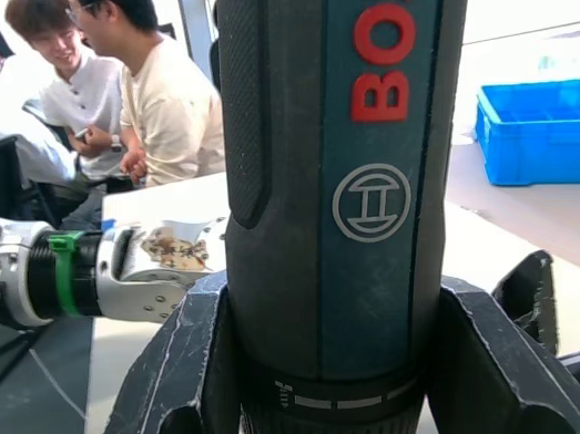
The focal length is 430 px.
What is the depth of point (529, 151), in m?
0.496
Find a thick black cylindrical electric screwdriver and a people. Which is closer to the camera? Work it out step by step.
Thick black cylindrical electric screwdriver: pixel (339, 58), depth ≈ 5.5 cm
People: pixel (170, 134), depth ≈ 100.8 cm
Depths: 5.5 < 100.8
Answer: thick black cylindrical electric screwdriver
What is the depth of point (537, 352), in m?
0.062
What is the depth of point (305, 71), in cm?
5.6
